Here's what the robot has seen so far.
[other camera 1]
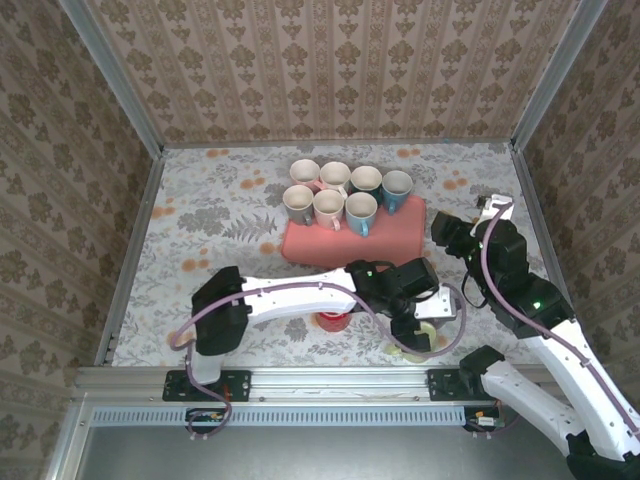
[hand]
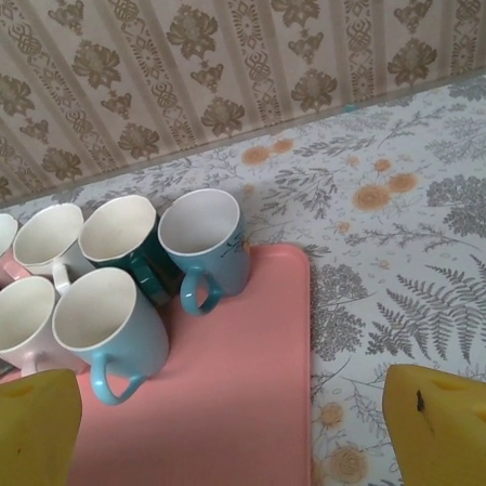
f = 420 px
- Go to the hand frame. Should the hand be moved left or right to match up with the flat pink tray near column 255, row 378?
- For the flat pink tray near column 255, row 378, it's right.
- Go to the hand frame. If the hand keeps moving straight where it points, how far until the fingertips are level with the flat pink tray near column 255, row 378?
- Something like 0.228 metres.
